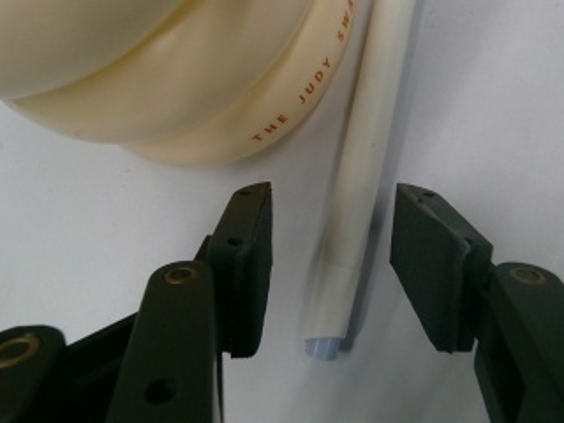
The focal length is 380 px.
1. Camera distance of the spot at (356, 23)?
about 12.6 cm
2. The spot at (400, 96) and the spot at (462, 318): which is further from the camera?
the spot at (400, 96)
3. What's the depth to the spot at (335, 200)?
about 11.7 cm
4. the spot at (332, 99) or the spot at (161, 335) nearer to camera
the spot at (161, 335)
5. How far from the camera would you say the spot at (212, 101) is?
about 8.7 cm
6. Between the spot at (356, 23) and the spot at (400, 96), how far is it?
about 3.0 cm
